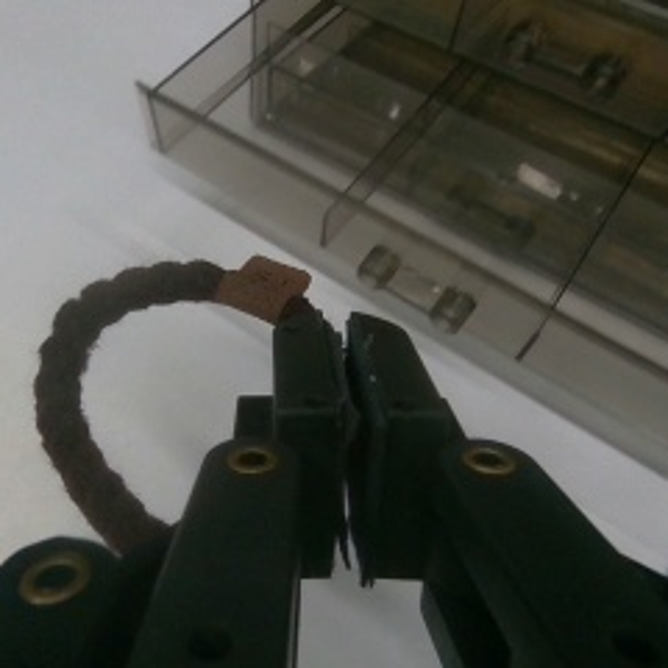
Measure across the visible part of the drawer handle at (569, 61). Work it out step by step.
Real size: about 3.5 cm
Edge pixels: (507, 35), (617, 82)
Size in pixels = sqrt((617 - 507)^2 + (82 - 35)^2) = 120 px
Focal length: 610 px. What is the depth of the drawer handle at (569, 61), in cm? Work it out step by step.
Distance from the camera = focal length * real size / size in pixels = 610 * 3.5 / 120 = 17.8 cm
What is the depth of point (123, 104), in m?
0.292
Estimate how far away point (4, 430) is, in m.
0.205
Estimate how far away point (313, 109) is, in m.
0.255
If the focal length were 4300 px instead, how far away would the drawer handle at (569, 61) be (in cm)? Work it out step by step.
Distance from the camera = focal length * real size / size in pixels = 4300 * 3.5 / 120 = 125.4 cm
